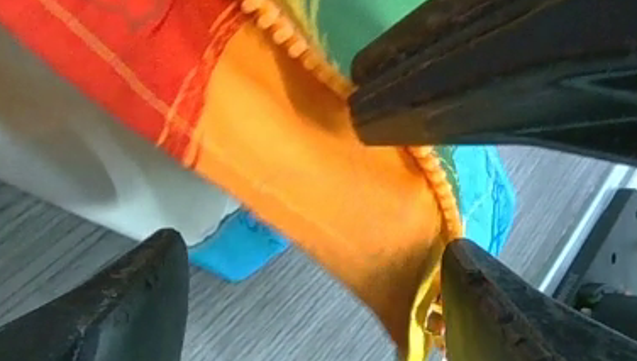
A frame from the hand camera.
viewer distance to the spot at 178,56:
10.4 cm
d(the spot at 571,277, the spot at 131,336):
29.5 cm
depth to the spot at 219,124:
10.7 cm
depth to the spot at 68,149:
14.3 cm
